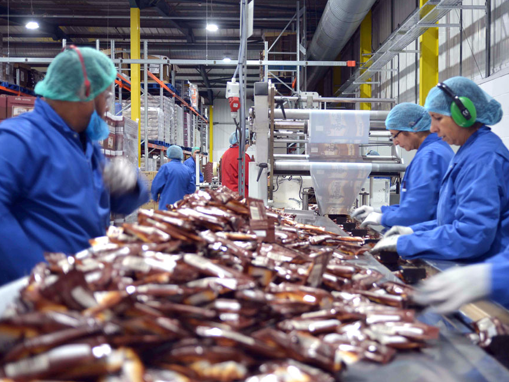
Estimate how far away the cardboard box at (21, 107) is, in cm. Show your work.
Edges: (6, 106), (33, 106)
Real size ≈ 29.6 cm
Apparent size = 33 - 6 = 27 px
Focal length ≈ 480 px
Distance from the camera = focal length · real size / apparent size = 480 · 29.6 / 27 = 526.2 cm
